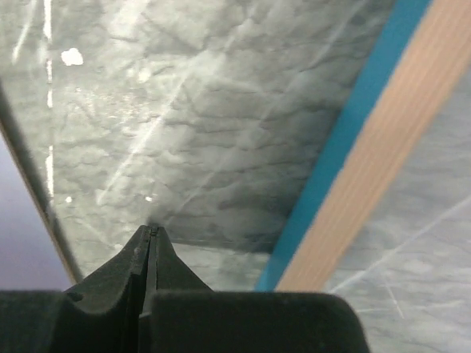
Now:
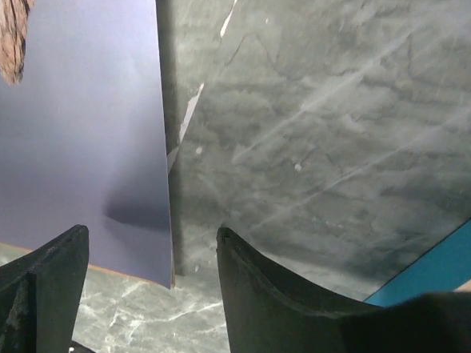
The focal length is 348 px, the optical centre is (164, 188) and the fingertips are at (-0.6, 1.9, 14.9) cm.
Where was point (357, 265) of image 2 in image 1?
[229, 271]
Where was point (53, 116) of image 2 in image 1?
out of view
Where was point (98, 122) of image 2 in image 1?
out of view
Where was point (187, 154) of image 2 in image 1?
[61, 204]
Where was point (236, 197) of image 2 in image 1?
[112, 232]
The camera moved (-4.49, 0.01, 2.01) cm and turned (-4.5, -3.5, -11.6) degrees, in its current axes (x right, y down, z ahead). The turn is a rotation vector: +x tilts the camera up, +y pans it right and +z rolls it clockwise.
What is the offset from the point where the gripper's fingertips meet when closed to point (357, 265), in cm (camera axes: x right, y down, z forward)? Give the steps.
Match in image 1: (229, 271)
Lens distortion: small
Without the rotation = (229, 271) rotated by (4.5, 3.5, 11.6) degrees = (235, 257)
Disparity in x = 235 - 357 = -122 px
Pixels from centre = 235 - 164 = 71 px
Depth = (focal length × move right - pixels from centre × move ahead) / disparity = (348 × (-4.49) - 71 × 2.01) / (-122) = (-1562.52 - 142.71) / (-122) = -1705.23 / (-122) = 14.0 cm
Right of the camera = (x - centre x) × depth / focal length = (357 - 164) × 14.0 / 348 = 7.8 cm
Down from the camera = (y - centre y) × depth / focal length = (265 - 188) × 14.0 / 348 = 3.1 cm
From the fingertips = (right, down, depth) - fingertips = (7.8, 3.1, 14.0) - (-0.6, 1.9, 14.9) = (8.4, 1.2, -0.9) cm
Would the fingertips close on that exact spot? no
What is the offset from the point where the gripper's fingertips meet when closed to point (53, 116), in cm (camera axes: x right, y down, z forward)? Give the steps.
Match in image 1: out of view, so can't triangulate
Estimated depth ≈ 14.4 cm
Right of the camera = (x - centre x) × depth / focal length = (53 - 164) × 14.4 / 348 = -4.6 cm
Down from the camera = (y - centre y) × depth / focal length = (116 - 188) × 14.4 / 348 = -3.0 cm
From the fingertips = (right, down, depth) - fingertips = (-4.6, -3.0, 14.4) - (-0.6, 1.9, 14.9) = (-4.0, -4.9, -0.5) cm
Would the fingertips close on that exact spot? no
